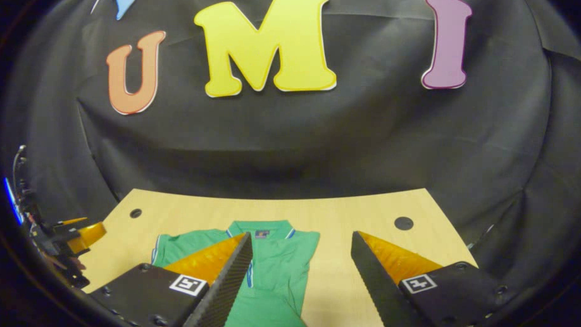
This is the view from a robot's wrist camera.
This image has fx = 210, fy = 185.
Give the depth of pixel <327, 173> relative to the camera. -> about 596 millimetres
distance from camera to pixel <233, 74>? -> about 449 millimetres
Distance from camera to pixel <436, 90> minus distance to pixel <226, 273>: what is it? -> about 299 millimetres
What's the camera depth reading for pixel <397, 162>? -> about 544 millimetres
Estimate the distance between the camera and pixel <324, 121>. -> about 501 millimetres
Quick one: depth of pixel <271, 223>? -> about 520 millimetres
